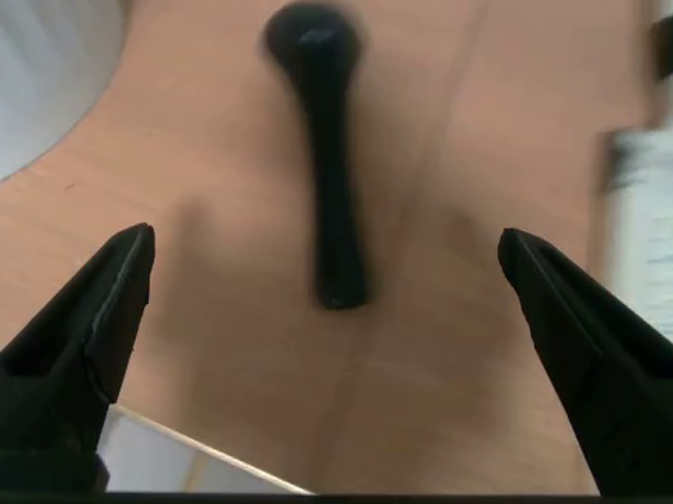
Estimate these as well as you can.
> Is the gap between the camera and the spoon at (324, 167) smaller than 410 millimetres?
yes
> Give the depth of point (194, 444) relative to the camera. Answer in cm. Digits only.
14.7
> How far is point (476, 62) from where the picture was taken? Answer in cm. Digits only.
24.5
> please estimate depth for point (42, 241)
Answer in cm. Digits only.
17.2
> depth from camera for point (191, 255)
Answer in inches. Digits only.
7.0
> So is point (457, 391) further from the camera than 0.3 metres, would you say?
no
